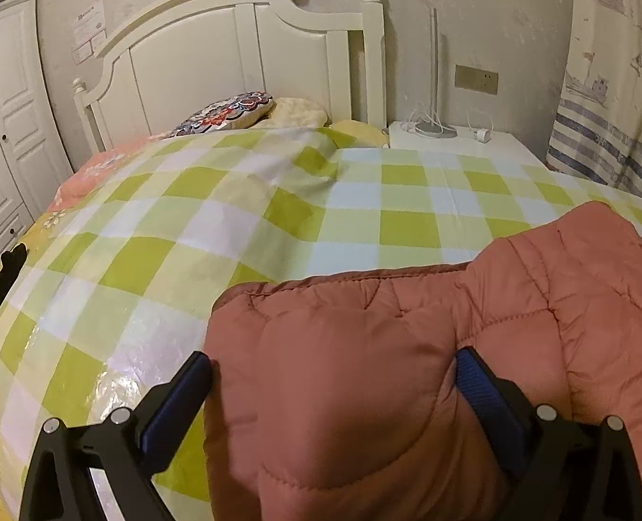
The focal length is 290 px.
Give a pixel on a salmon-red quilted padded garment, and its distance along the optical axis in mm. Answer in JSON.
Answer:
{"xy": [427, 387], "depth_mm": 86}

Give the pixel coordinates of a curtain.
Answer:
[629,103]

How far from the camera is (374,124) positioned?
0.99 m

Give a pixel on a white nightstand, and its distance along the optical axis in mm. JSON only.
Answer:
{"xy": [451, 137], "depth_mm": 846}

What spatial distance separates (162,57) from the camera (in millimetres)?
870

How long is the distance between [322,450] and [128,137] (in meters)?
1.62

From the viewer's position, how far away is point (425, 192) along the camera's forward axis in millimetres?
321

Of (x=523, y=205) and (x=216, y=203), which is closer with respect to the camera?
(x=216, y=203)

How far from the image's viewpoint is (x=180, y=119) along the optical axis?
1.08 meters

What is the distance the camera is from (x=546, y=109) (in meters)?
0.79

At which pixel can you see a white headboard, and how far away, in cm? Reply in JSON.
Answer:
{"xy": [238, 56], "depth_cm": 87.6}

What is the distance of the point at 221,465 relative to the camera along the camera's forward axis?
8.2cm

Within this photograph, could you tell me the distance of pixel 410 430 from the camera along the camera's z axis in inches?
2.95

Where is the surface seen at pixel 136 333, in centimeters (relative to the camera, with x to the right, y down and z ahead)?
(-12.4, 4.7, 16.2)

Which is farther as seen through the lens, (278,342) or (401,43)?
(401,43)

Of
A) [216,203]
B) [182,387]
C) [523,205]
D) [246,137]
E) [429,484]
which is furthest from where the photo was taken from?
[246,137]

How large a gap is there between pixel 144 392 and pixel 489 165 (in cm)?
48.1

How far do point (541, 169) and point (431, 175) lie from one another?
22.2 centimetres

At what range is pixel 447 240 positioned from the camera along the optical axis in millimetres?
258

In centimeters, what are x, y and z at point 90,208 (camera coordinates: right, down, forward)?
(-29.7, -7.0, 28.4)

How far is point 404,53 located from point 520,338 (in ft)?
3.54

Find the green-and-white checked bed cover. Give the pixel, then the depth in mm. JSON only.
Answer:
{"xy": [286, 207], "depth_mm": 288}
